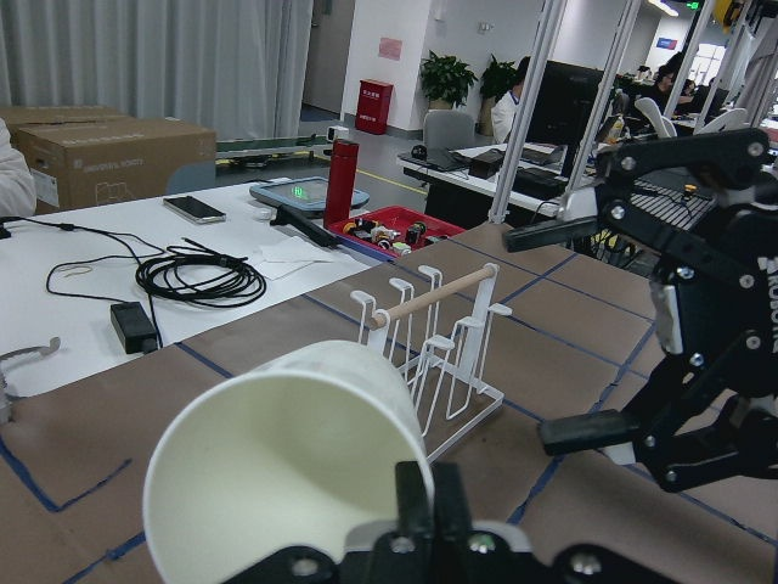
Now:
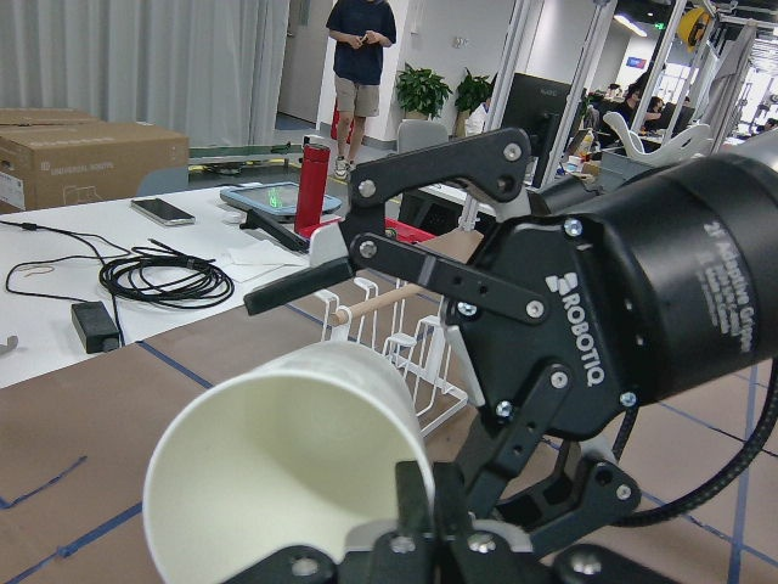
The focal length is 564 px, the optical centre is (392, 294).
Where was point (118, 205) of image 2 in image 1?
[151, 203]
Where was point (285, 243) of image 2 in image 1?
[314, 239]
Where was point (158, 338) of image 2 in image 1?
[196, 339]
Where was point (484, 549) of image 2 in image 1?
on the gripper
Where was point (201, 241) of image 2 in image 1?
[233, 239]
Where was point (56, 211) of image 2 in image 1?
[92, 210]
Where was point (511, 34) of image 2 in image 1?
[543, 22]
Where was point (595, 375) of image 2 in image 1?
moved
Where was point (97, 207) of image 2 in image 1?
[131, 206]
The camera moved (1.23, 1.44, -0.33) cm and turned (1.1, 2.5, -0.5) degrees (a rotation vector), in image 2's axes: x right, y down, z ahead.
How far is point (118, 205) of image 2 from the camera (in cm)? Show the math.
Match in image 1: (151, 203)
Lens distortion: small
With the camera's turn undone = (151, 203) rotated by (-1.1, -2.5, 0.5) degrees = (123, 210)
Disparity in x = 123 - 118 = 5 px, too small to triangulate
Estimated depth: about 136.3 cm
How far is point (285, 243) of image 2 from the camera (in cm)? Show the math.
Match in image 1: (314, 239)
Lens distortion: small
With the camera's turn undone = (314, 239) rotated by (-1.1, -2.5, 0.5) degrees = (289, 249)
Disparity in y = 249 - 243 = 6 px, too small to triangulate
Estimated depth: about 133.2 cm
